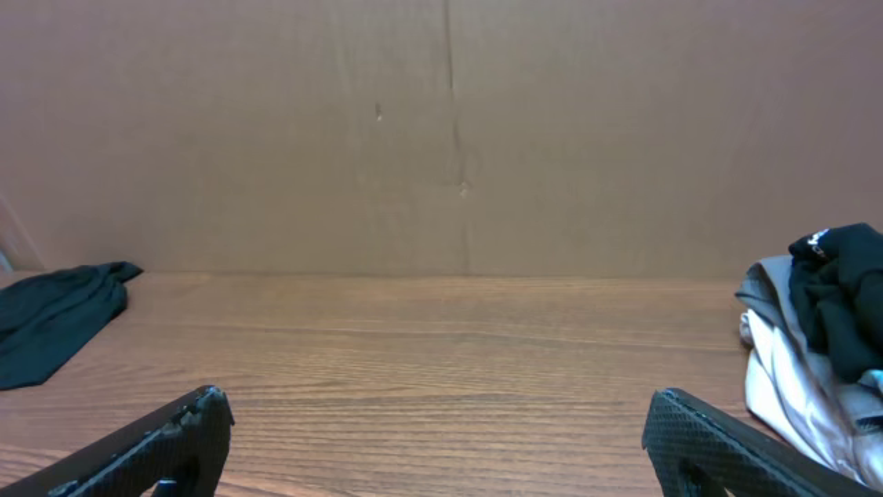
1. Is the black cloth at (x=835, y=283) on the gripper's right or left side?
The black cloth at (x=835, y=283) lies to the gripper's right.
2. Quick check: fingertips to the black cloth at (x=835, y=283), along the approach axis, how far?
The gripper's remaining advance to be level with the black cloth at (x=835, y=283) is 215 mm.
